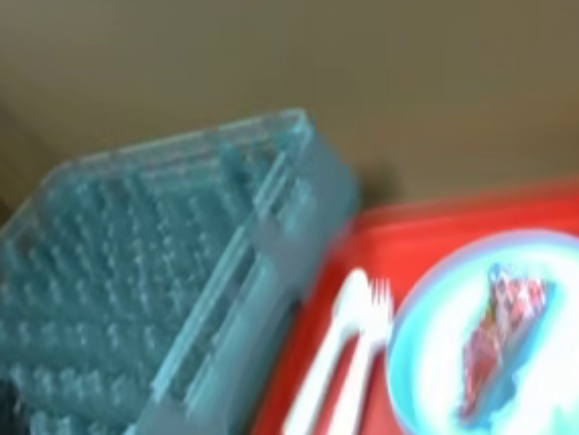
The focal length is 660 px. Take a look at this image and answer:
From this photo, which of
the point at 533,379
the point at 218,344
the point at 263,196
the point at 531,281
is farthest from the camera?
the point at 263,196

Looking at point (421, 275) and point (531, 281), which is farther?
point (421, 275)

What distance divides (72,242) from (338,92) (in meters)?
0.399

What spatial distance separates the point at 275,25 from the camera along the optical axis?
0.722 metres

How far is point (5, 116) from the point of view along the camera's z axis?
1066 mm

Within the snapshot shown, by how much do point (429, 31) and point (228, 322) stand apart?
0.346 m

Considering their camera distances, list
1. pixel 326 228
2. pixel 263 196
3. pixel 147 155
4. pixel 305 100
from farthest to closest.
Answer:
pixel 147 155
pixel 305 100
pixel 326 228
pixel 263 196

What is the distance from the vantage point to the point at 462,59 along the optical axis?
65.9cm

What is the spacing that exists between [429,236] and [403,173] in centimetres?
11.3

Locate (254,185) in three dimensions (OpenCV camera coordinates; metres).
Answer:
(-0.037, -0.036, 0.738)

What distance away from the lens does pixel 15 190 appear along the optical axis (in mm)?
1092

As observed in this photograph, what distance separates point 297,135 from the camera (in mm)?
672

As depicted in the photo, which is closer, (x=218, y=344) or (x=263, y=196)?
(x=218, y=344)

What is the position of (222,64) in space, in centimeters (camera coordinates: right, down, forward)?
(-8.0, -18.8, 80.2)

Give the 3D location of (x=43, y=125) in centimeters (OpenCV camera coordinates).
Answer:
(-38.7, -14.8, 107.0)

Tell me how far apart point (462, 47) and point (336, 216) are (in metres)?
0.213

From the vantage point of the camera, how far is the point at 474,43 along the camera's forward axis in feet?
2.093

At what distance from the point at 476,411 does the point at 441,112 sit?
37.4cm

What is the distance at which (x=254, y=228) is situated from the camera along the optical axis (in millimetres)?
591

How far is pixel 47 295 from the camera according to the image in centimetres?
82.0

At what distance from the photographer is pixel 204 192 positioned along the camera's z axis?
788mm

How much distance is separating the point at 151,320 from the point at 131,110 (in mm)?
373

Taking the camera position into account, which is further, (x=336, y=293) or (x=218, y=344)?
(x=336, y=293)
